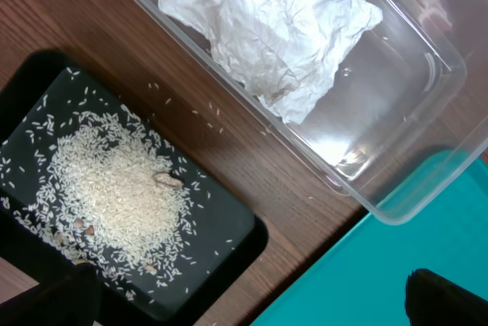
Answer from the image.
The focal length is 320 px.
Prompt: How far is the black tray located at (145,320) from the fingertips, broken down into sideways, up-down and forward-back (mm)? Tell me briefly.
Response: Approximately 124 millimetres left, 244 millimetres down and 179 millimetres forward.

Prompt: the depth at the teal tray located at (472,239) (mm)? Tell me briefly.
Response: Roughly 377 millimetres from the viewpoint.

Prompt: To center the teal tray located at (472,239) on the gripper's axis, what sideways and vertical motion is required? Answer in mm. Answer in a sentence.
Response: To center the teal tray located at (472,239) on the tool axis, the gripper moves 258 millimetres right and 170 millimetres down.

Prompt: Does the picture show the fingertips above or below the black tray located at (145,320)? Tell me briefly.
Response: In the picture, the fingertips are above the black tray located at (145,320).

